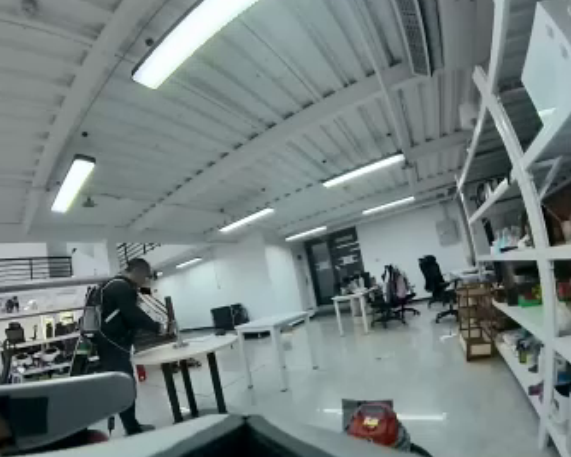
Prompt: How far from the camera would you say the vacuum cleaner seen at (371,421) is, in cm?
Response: 90.0 cm

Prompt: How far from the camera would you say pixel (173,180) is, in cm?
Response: 347.9 cm

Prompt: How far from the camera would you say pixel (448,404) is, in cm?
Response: 149.6 cm

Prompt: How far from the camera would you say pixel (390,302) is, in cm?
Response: 470.3 cm

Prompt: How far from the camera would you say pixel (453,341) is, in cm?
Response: 289.9 cm

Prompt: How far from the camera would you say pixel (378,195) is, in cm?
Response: 565.3 cm

